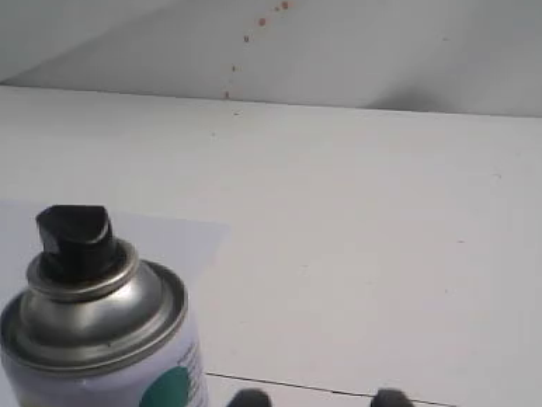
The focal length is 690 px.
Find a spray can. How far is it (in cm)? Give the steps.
Position in the image: (107, 379)
Endpoints: (13, 391), (192, 321)
Size in the image = sqrt((192 - 13)^2 + (391 - 321)^2) = 192 px
Actual size: about 5.7 cm
Depth = focal length * actual size / size in the image = 690 * 5.7 / 192 = 20.5 cm
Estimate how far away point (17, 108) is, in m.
0.73
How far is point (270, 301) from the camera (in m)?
0.44
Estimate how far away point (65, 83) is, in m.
0.77
